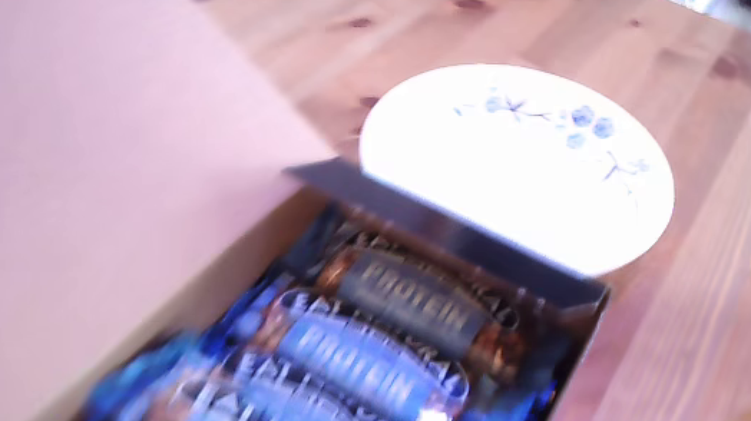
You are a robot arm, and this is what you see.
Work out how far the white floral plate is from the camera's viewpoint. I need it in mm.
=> The camera is 447 mm from the white floral plate.
